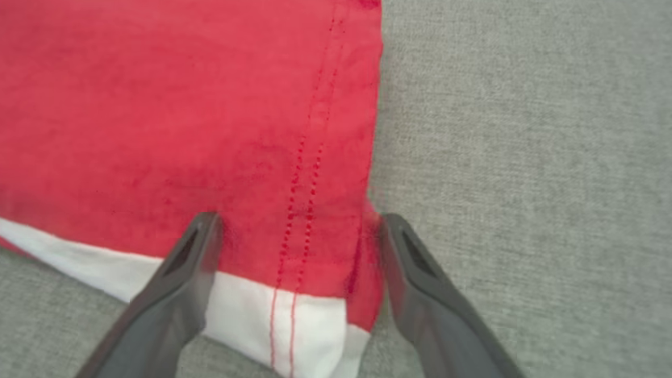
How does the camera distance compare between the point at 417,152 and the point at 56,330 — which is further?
the point at 417,152

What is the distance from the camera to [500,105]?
0.487 ft

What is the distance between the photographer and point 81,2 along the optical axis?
121 mm

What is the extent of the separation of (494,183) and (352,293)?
57 mm

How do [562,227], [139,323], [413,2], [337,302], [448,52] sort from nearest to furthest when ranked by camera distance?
1. [139,323]
2. [337,302]
3. [562,227]
4. [448,52]
5. [413,2]

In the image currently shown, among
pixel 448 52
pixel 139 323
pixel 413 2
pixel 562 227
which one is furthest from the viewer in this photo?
pixel 413 2

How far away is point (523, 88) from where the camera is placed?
0.504 feet

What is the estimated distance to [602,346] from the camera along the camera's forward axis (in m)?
0.098

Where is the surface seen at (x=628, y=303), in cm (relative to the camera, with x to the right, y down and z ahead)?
(7.0, 2.8, 10.4)

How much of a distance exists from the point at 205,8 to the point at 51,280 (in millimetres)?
104

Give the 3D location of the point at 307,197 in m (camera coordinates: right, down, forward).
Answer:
(-0.007, 0.002, 0.106)

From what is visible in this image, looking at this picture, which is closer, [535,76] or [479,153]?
[479,153]

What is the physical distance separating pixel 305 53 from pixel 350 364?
0.312 feet

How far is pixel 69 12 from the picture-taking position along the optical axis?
0.387ft

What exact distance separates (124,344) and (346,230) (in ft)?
0.188

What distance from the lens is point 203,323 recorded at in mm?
85

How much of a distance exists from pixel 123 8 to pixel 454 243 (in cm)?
12.9

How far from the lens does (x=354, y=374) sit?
0.093 m

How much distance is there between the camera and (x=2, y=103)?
109 mm

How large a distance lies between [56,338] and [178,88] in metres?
0.080

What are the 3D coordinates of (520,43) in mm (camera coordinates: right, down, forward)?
(74, -59, 171)

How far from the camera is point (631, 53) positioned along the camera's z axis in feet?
0.544

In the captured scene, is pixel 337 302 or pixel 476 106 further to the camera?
pixel 476 106
